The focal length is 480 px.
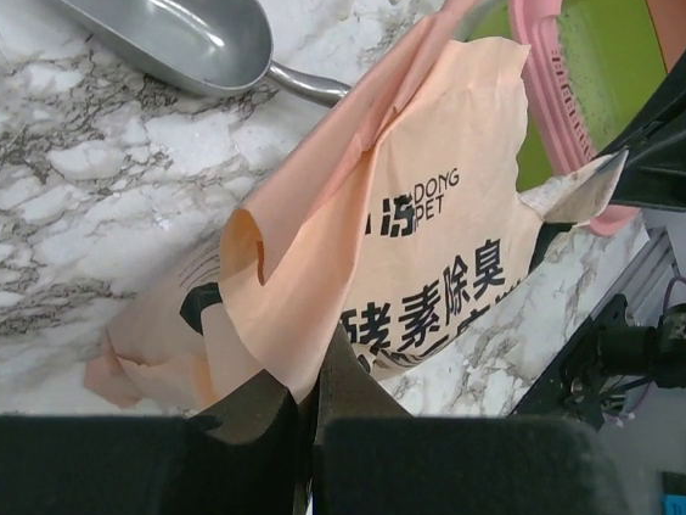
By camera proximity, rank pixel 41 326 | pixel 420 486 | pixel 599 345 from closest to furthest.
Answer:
pixel 420 486 < pixel 41 326 < pixel 599 345

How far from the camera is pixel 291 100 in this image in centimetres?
37.0

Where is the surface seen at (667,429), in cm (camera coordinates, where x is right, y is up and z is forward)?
(49.9, -26.4, 71.8)

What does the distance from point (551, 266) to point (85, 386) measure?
507 millimetres

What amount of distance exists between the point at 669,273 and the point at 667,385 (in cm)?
32.9

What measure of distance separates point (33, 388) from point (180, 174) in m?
0.150

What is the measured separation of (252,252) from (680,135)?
25.8cm

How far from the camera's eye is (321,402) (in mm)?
83

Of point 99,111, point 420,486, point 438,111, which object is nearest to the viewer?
point 420,486

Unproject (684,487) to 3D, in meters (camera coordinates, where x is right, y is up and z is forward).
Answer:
(0.533, -0.359, 0.726)

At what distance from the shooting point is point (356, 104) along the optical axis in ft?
0.426

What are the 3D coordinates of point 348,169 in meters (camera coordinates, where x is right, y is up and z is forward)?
(0.001, 0.023, 0.127)

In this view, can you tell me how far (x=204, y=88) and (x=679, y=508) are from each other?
860mm

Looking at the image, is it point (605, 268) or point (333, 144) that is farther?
point (605, 268)

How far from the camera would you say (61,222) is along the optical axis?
265mm

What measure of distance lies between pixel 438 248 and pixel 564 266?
0.500 metres

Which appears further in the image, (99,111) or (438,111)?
(99,111)

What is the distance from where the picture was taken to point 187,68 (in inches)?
12.61

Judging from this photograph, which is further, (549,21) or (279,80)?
(549,21)

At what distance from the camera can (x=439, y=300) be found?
162 millimetres

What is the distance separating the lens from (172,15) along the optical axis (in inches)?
12.56

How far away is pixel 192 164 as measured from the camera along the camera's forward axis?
0.316 m

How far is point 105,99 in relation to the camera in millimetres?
287
